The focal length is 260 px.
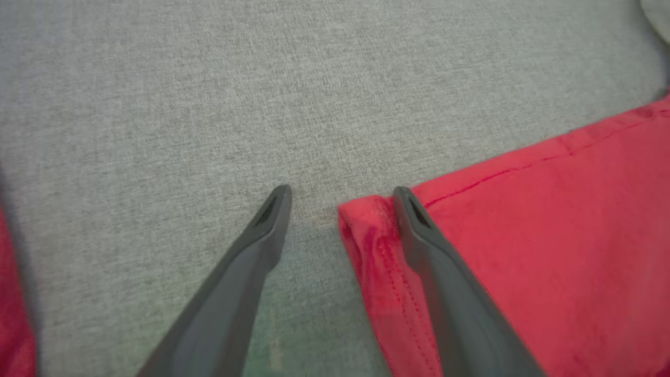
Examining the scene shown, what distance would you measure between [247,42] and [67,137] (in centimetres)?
8.4

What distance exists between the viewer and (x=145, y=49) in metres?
0.110

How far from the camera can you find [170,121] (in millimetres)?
102

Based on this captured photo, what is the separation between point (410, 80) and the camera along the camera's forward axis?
0.125 meters

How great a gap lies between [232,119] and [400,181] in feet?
0.248

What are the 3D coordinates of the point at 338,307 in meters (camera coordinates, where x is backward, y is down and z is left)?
(-0.092, 0.047, -0.001)

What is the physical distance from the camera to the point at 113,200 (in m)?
0.090

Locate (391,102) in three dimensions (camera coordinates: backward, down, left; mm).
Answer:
(-119, -36, -27)

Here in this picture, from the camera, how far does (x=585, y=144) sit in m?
0.129

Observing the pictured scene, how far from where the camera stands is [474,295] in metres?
0.061

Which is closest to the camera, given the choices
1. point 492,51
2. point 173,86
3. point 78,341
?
point 78,341

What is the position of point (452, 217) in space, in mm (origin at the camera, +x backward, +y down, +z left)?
(-106, 16, -49)

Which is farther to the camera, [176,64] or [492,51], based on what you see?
[492,51]

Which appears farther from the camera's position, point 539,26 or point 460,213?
point 539,26

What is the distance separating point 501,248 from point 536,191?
1.36 inches

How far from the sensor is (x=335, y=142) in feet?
0.358

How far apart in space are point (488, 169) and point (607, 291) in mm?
77

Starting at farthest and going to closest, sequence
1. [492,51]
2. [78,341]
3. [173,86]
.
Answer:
[492,51]
[173,86]
[78,341]

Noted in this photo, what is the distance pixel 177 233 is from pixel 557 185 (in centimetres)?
16.7

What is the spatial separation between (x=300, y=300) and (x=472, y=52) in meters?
0.152

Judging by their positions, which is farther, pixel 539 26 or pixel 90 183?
pixel 539 26

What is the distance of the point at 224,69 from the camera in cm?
11.2

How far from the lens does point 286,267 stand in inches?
3.65
